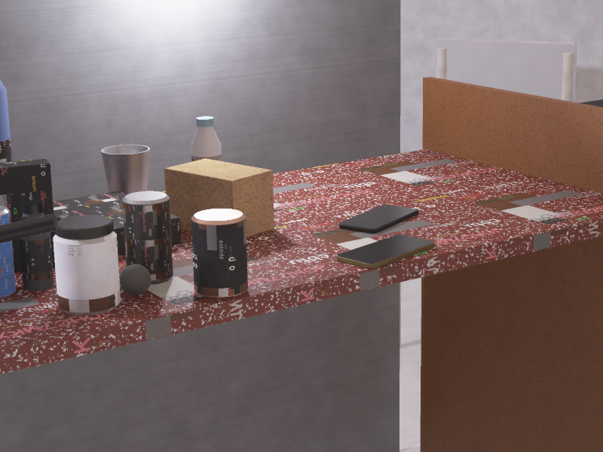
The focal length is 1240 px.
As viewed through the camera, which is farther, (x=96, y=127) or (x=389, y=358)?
(x=389, y=358)

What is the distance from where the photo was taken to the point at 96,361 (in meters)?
2.421

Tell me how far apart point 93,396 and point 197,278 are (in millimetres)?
835

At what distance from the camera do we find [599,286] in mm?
2259

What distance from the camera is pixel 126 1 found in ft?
7.535

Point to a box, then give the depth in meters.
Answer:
[221,192], 1.951 meters

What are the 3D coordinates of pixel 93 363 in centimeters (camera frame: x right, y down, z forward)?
(-40.6, 26.8, 241.8)

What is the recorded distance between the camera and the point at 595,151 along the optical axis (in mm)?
2215

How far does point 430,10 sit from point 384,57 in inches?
60.04

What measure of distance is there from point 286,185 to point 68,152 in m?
0.408

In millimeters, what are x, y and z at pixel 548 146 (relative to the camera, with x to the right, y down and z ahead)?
(460, -148, 2312)

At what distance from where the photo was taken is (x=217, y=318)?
166.9 cm

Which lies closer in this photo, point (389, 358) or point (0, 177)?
point (0, 177)

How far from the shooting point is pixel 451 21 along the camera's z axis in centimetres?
409.1

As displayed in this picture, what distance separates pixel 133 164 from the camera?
6.996 feet

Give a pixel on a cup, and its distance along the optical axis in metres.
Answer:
(126, 167), 2.131 metres

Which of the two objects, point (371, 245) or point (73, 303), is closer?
point (73, 303)

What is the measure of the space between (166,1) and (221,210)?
2.512 ft

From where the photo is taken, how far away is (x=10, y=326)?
1.591 metres
